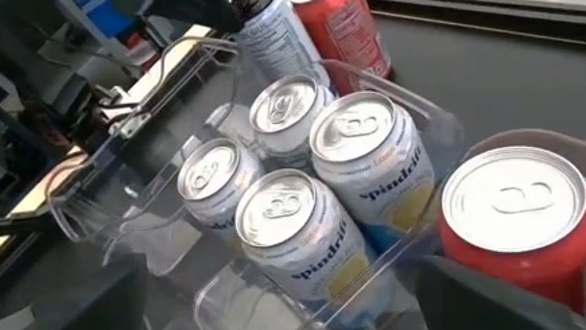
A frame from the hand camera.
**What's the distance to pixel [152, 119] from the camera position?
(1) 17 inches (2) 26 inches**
(2)

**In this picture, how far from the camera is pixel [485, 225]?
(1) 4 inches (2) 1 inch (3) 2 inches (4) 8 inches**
(4)

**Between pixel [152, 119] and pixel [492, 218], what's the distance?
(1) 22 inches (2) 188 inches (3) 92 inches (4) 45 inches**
(1)

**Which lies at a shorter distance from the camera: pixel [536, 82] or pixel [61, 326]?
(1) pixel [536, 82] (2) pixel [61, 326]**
(2)

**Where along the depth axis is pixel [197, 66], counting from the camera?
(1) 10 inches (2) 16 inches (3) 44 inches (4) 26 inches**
(4)

